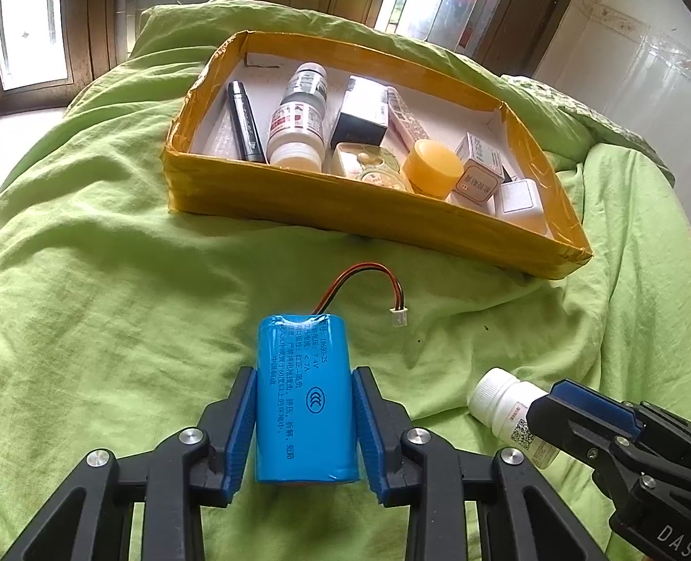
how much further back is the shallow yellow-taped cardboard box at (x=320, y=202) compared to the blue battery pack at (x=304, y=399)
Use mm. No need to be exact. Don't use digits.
fifty-eight millimetres
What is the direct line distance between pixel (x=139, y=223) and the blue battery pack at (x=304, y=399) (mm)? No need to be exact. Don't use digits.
one hundred nine millimetres
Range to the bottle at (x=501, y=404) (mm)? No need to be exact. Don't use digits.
one hundred thirty-four millimetres
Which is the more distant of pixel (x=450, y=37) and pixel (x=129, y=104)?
pixel (x=450, y=37)
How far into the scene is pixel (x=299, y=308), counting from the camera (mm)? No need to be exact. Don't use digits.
one hundred fifty-four millimetres
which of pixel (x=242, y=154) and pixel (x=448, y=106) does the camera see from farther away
pixel (x=448, y=106)
